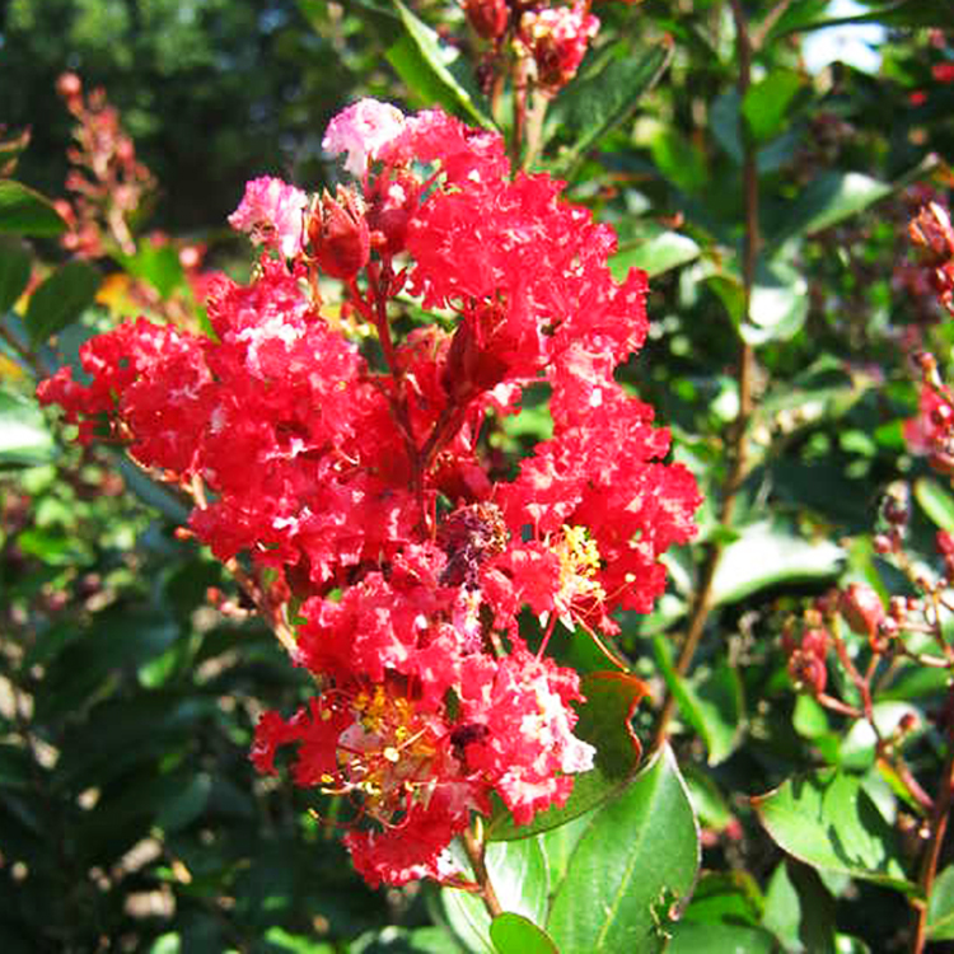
camera-to-thin twig at 481,870 distance	24.0 cm
camera-to-sunlit leaf at 833,827 distance	28.8 cm
camera-to-green leaf at 607,757 distance	24.2 cm
camera-to-brown seed capsule at 338,234 distance	23.0 cm
camera-to-crape myrtle flower at 414,470 distance	23.7 cm
camera-to-pixel 487,290 distance	23.3 cm
depth at pixel 506,257	23.0 cm
